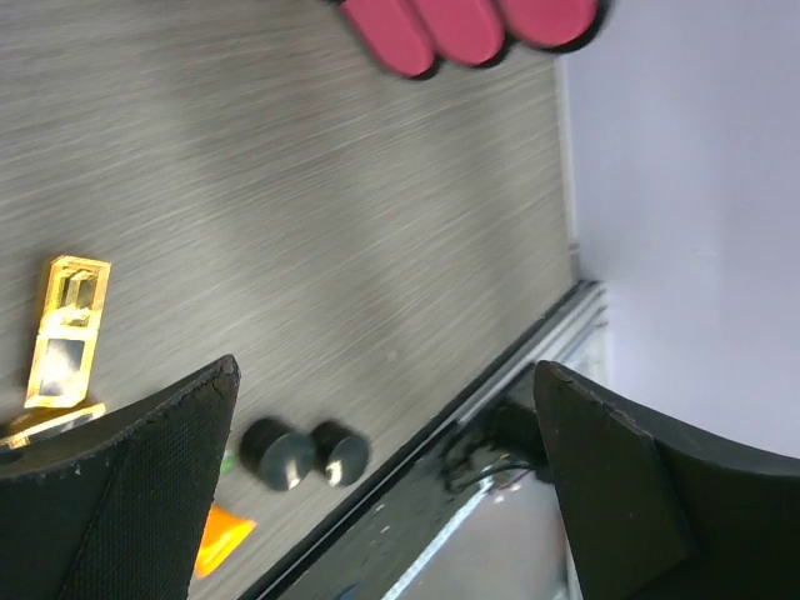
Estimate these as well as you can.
### How far away does the round black knob @ column 276, row 453 sit from the point where this was shot? (in centimetres) Digits only.
33.7

### What lateral offset do the fingertips have to make up to be aligned with the round black knob @ column 276, row 453? (in centimetres) Digits only. Positive means left.
8.2

